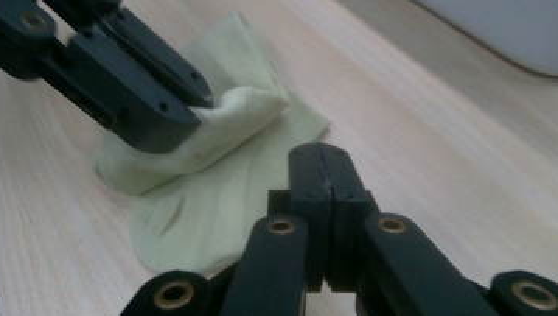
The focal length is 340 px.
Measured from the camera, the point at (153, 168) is 0.14 m away.
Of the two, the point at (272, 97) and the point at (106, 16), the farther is the point at (272, 97).
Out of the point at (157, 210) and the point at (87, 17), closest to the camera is the point at (87, 17).
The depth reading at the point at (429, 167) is 0.14 m.
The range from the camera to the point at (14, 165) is 0.17 m.
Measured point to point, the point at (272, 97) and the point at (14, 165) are 0.14 m apart.
